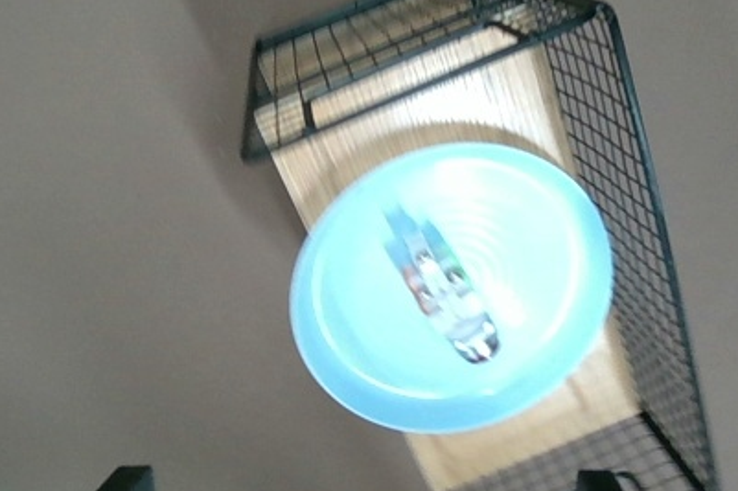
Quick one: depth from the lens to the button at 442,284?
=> About 37.5 centimetres.
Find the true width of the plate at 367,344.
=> About 18.3 centimetres.
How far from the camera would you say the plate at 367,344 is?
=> About 42.5 centimetres.
